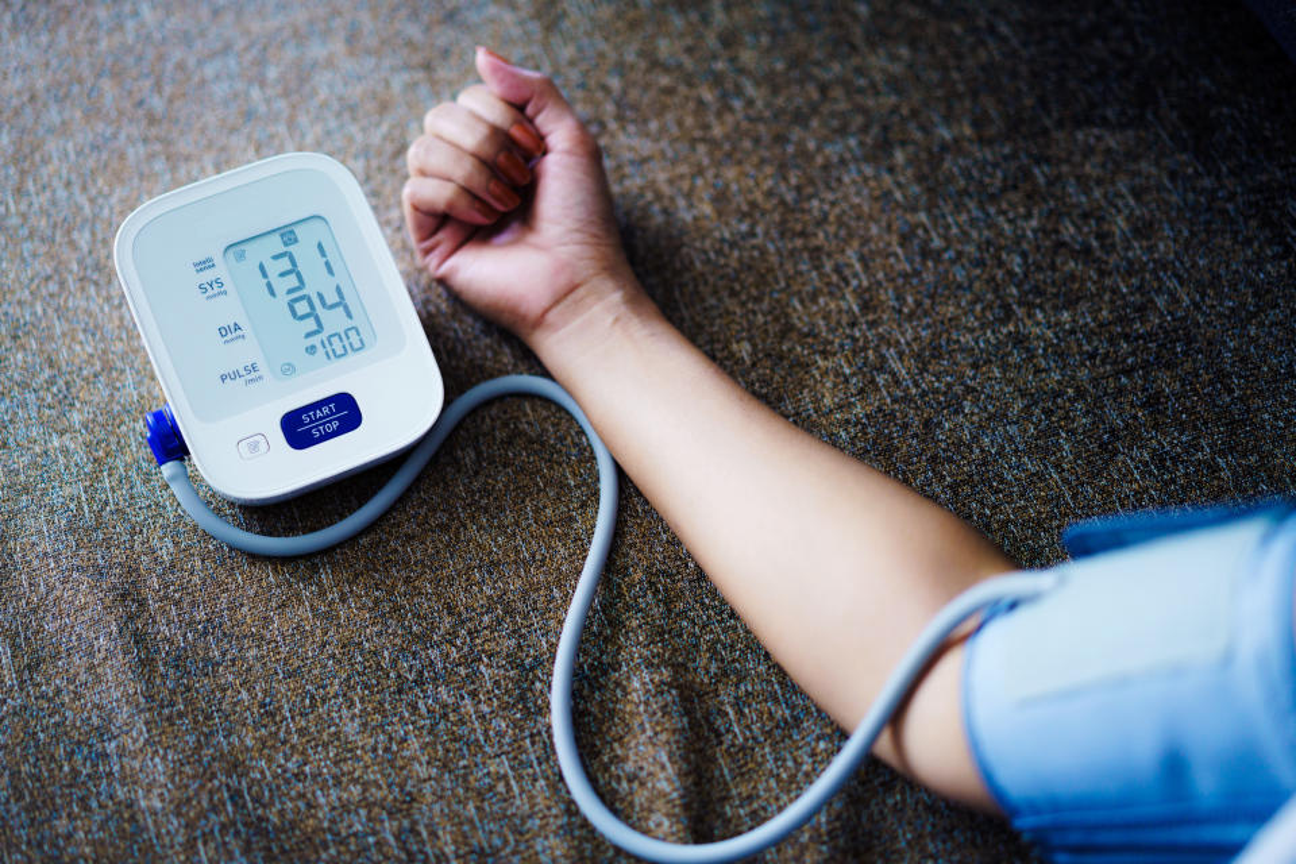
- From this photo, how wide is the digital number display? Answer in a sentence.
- I'd put it at 4.6 centimetres.
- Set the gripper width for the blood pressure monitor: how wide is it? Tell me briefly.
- 10.6 centimetres wide.
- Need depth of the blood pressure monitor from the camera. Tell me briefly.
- Around 52.1 centimetres.
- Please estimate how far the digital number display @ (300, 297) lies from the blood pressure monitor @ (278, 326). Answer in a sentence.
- That's roughly 1.4 centimetres.
